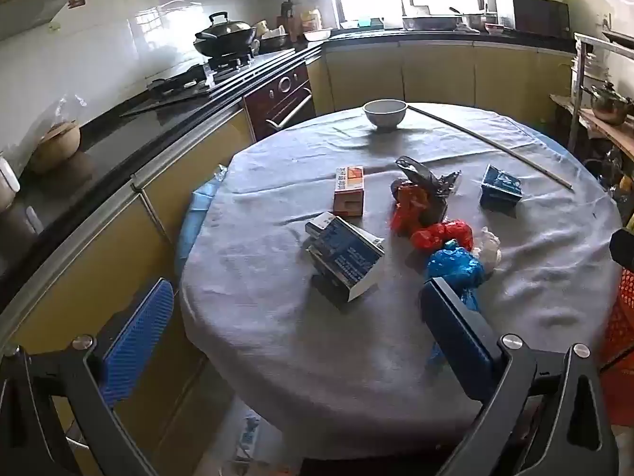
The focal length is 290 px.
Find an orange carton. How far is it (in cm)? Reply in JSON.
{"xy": [349, 189], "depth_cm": 45.1}
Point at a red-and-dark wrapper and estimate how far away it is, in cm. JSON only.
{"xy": [418, 197], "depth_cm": 38.1}
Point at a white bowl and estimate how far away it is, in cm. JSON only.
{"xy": [386, 112], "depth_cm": 73.7}
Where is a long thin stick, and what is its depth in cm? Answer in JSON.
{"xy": [490, 145], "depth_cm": 55.6}
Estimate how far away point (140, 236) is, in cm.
48.3
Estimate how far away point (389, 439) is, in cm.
19.3
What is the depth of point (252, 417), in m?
0.668
